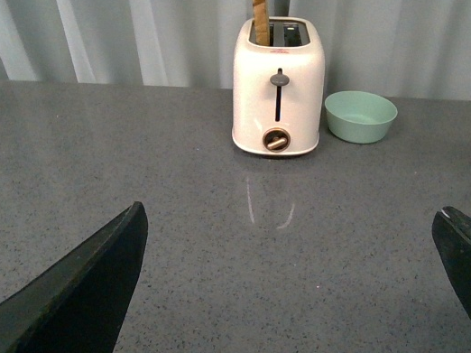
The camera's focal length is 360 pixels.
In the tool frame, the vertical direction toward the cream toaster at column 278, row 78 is down.
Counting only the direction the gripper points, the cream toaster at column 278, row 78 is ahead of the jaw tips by 0.364 metres.
